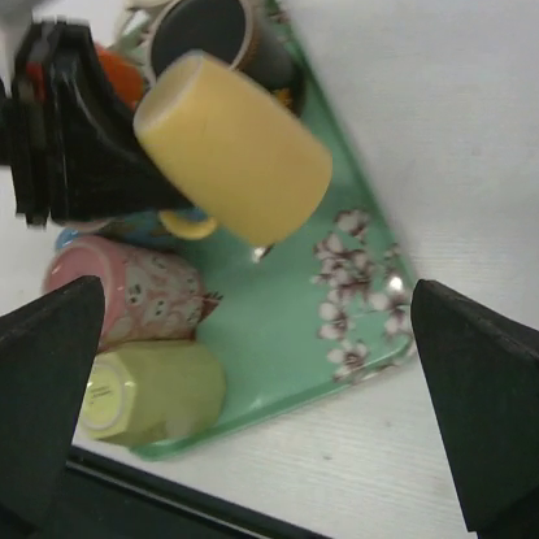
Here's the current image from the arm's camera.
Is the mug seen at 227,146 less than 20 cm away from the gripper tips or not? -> yes
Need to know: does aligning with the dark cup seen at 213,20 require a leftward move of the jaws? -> yes
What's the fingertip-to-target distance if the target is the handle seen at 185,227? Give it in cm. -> About 19.8 cm straight-line.
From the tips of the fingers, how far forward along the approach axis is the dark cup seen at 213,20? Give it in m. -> 0.297 m along the approach axis.
